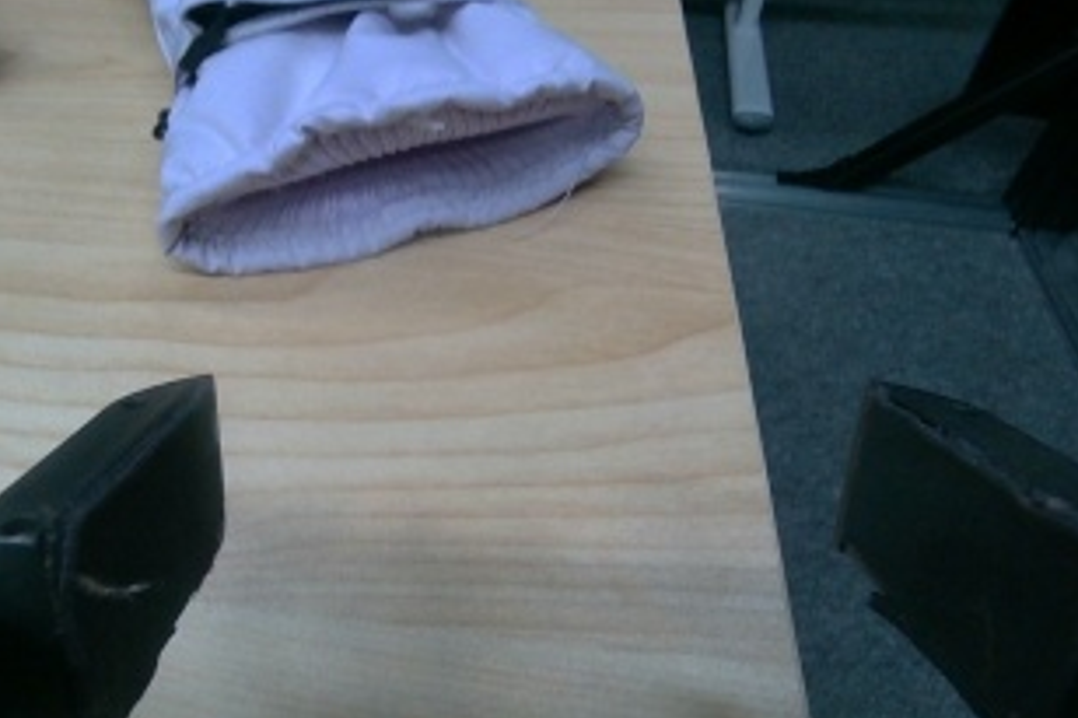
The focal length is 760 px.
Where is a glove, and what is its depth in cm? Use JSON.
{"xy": [390, 113], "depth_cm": 16.4}
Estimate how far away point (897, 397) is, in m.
0.083
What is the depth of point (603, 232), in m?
0.191
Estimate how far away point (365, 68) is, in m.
0.171
